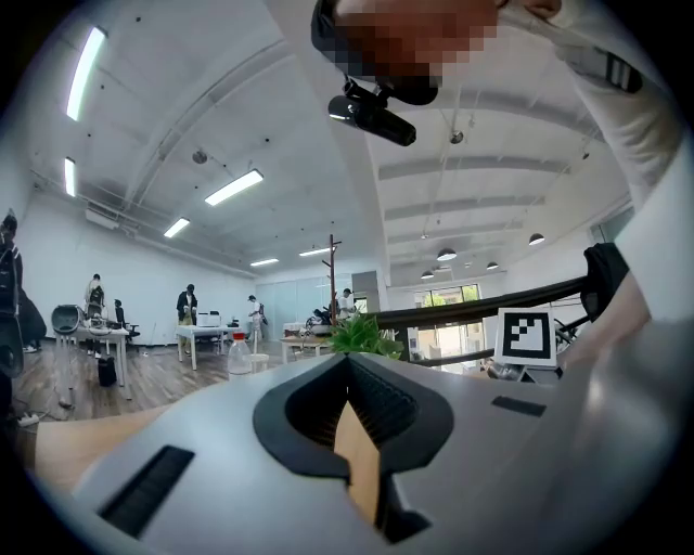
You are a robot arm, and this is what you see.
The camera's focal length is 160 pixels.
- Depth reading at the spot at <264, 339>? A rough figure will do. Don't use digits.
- six hundred twenty-eight centimetres
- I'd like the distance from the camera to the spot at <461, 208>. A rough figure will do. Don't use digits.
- four hundred one centimetres
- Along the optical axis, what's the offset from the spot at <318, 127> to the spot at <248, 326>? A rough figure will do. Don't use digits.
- four hundred forty centimetres
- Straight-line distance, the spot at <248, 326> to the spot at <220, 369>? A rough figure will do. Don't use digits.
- four hundred twenty-three centimetres
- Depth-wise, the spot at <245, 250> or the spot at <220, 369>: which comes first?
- the spot at <220, 369>
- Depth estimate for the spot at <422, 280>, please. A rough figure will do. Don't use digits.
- six hundred eighty-one centimetres
